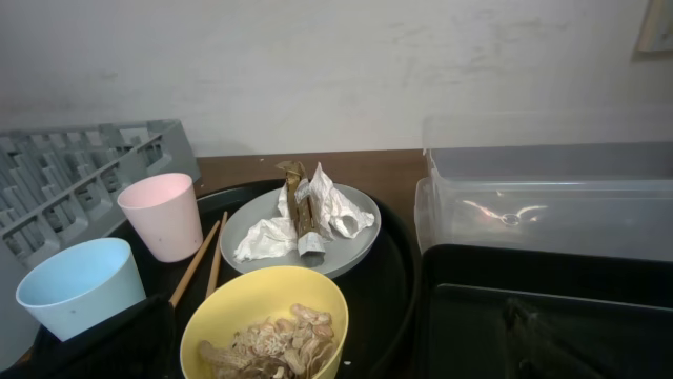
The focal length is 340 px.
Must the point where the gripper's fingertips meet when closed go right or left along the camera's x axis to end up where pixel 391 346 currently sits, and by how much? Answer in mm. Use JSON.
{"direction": "right", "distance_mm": 42}

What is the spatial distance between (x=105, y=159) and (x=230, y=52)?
0.29 m

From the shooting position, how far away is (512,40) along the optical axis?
0.51 m

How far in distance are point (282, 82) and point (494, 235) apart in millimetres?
432

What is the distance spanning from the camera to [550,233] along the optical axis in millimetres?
297

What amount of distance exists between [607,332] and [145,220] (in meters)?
0.42

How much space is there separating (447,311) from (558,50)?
44.6 cm

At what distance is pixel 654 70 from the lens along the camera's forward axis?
1.639 ft

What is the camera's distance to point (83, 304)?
24.1 cm

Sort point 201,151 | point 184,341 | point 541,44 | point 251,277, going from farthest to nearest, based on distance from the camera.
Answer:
point 201,151, point 541,44, point 251,277, point 184,341

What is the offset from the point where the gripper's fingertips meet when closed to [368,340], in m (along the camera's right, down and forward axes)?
(0.029, 0.088, 0.182)

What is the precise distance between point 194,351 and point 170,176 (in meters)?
0.22

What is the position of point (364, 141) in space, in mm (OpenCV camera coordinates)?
(56, -86, 623)

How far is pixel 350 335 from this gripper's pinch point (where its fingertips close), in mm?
208

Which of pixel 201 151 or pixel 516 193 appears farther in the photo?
pixel 201 151

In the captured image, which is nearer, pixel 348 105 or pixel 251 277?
pixel 251 277

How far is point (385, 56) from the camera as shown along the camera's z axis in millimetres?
548

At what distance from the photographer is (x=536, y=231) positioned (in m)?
0.30

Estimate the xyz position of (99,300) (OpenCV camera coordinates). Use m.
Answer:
(-0.172, 0.082, 0.248)

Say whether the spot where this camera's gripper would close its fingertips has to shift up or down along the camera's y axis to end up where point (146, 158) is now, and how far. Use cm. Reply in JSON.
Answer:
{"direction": "up", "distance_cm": 7.8}

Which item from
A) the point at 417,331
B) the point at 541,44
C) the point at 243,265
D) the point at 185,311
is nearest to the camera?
the point at 417,331

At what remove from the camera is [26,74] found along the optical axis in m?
0.66

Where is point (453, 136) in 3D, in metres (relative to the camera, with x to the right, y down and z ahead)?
(0.210, -0.091, 0.594)

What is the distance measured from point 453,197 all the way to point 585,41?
405 mm

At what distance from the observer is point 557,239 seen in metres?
0.30

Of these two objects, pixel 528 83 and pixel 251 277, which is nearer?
pixel 251 277

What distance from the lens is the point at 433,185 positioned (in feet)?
1.01
